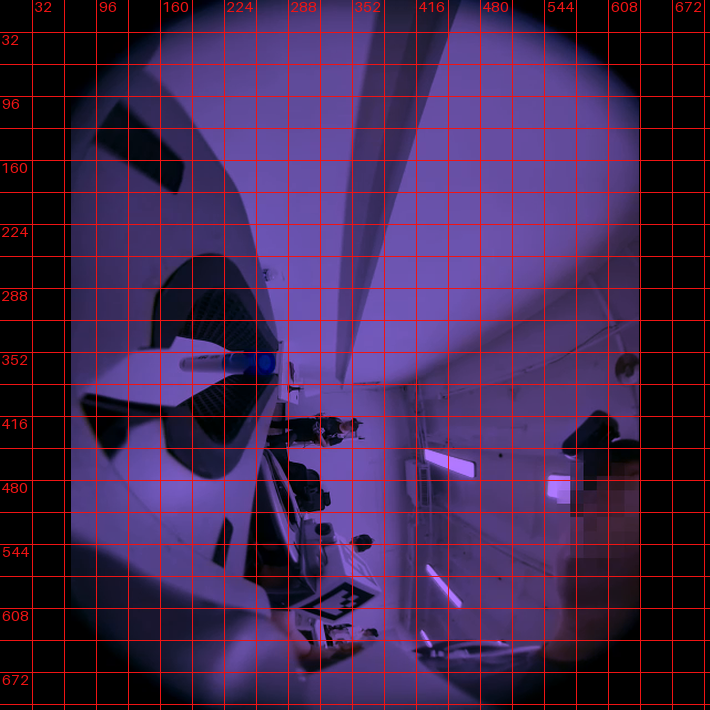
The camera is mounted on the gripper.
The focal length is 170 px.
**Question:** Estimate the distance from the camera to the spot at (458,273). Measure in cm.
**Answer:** Around 65.8 cm.

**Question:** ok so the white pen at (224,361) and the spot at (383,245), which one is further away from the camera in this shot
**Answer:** The spot at (383,245).

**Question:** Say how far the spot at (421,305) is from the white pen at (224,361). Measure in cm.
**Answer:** Around 96.5 cm.

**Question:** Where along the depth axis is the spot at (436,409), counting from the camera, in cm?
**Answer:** Around 266.2 cm.

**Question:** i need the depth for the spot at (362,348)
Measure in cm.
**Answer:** Around 144.9 cm.

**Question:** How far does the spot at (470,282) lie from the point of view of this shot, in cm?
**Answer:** Around 70.7 cm.

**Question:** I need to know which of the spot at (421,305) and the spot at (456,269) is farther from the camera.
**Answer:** The spot at (421,305).

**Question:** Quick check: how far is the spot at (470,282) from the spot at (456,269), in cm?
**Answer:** Around 15.0 cm.

